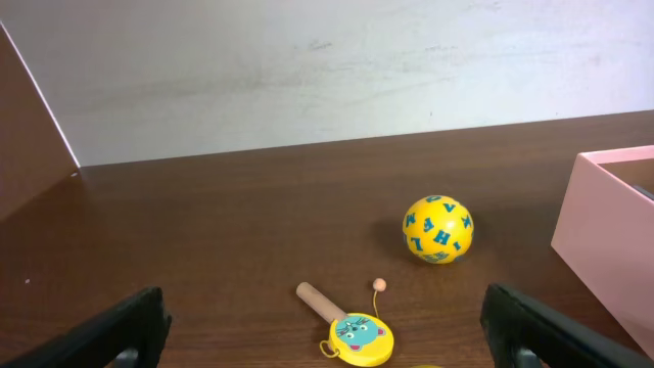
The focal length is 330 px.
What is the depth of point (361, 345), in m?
0.245
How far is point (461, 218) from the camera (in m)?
0.301
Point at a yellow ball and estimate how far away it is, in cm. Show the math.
Position in the image: (436, 225)
Endpoints: (403, 229), (473, 229)
Size in the image = 473 − 403 = 70 px
True size ≈ 6.4 cm
Depth = focal length × true size / size in the image = 330 × 6.4 / 70 = 30.2 cm
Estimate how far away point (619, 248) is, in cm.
23.9
